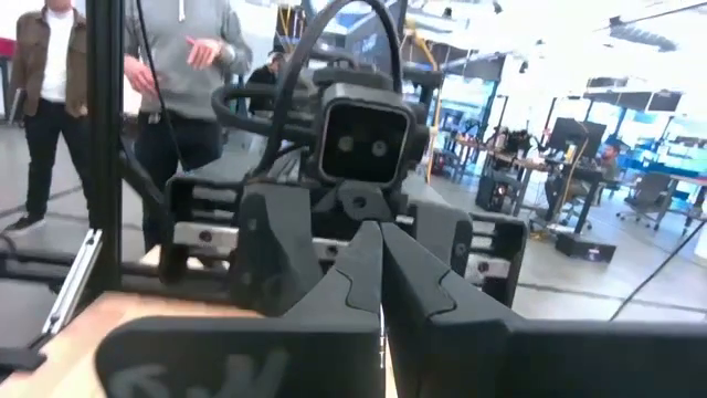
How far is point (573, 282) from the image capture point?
10.270 feet

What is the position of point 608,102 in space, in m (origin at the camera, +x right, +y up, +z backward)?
(3.434, 1.314, -4.717)

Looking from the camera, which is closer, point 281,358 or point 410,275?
point 281,358

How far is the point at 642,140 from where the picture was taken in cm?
466.9

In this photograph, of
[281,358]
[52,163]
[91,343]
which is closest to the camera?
[281,358]

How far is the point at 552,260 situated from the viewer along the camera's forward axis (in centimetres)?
356.1

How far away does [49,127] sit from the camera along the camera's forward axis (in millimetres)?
2115

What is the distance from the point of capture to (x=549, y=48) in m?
4.669

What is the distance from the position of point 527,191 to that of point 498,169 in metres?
0.483

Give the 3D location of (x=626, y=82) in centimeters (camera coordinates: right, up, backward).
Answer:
(359.3, 154.0, -459.6)

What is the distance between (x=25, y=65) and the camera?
76.62 inches

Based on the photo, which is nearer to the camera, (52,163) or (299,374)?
(299,374)

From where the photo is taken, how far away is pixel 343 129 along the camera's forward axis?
185 mm

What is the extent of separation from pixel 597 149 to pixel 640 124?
1405mm

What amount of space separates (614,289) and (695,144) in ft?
9.291

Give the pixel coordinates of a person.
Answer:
(181, 66)

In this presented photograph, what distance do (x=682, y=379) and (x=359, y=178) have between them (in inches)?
6.45

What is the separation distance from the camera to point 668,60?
441.1cm
